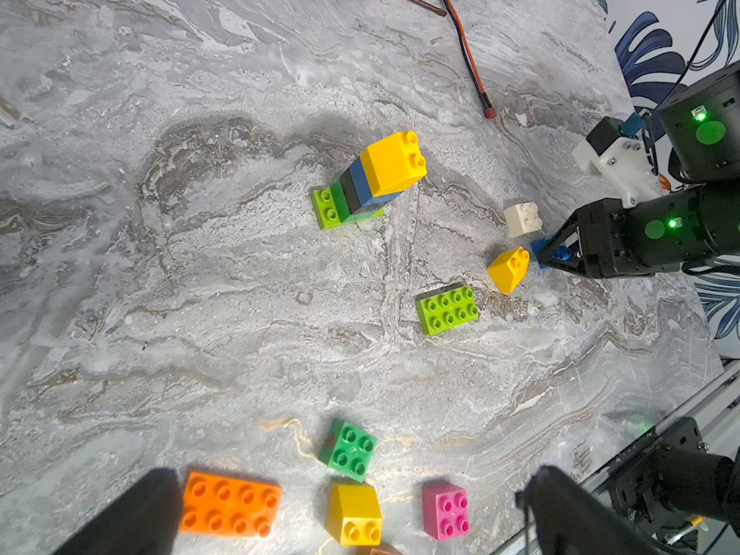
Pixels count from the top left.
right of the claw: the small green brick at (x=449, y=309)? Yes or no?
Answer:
yes
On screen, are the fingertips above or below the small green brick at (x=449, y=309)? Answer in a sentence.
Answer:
The fingertips appear below the small green brick at (x=449, y=309) in the image.
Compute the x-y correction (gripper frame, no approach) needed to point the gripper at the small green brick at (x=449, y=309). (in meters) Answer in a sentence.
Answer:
Aligning the claw with the small green brick at (x=449, y=309) in the gripper's frame takes 0.088 m to the right and 0.100 m down.
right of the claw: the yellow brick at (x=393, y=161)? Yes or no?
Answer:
yes
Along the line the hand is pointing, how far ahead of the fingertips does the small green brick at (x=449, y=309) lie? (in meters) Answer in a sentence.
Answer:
The gripper's remaining advance to be level with the small green brick at (x=449, y=309) is 0.244 m.
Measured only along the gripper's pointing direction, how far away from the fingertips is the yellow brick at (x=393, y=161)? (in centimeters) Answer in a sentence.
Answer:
Along where the gripper points, the separation between its tips and the yellow brick at (x=393, y=161) is 20.9 cm.
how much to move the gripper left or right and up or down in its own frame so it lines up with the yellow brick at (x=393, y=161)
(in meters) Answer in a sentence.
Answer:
To line the gripper up with the yellow brick at (x=393, y=161) in its own frame, it should move 0.025 m to the right and 0.035 m up.
